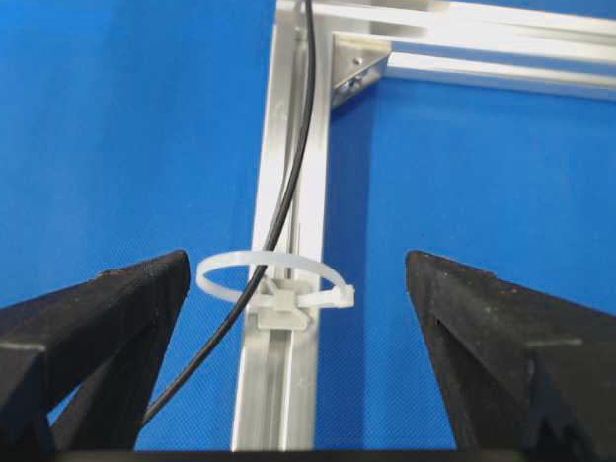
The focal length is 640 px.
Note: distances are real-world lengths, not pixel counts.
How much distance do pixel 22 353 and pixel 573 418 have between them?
0.074m

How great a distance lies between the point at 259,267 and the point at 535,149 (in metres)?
0.168

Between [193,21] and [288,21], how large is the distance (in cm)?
6.1

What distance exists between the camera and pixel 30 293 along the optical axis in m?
0.270

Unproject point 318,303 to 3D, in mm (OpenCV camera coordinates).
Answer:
(4, 27, 241)

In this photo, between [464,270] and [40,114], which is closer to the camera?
[464,270]

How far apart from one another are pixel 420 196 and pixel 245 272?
9.3 centimetres

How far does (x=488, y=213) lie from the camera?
0.310 meters

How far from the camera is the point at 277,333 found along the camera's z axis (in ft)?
0.811

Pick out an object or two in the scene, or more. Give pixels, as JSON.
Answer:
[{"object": "wire", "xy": [288, 191]}]

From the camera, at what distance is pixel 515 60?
0.328 metres

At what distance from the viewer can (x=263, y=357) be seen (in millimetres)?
241

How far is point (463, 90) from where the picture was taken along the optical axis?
1.123 ft

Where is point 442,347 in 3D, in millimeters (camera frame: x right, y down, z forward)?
(28, 24, 132)

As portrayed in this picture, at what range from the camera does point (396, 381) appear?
269 mm

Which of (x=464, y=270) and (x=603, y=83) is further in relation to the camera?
(x=603, y=83)

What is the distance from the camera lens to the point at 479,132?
0.332 meters

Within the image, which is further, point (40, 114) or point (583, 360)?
point (40, 114)
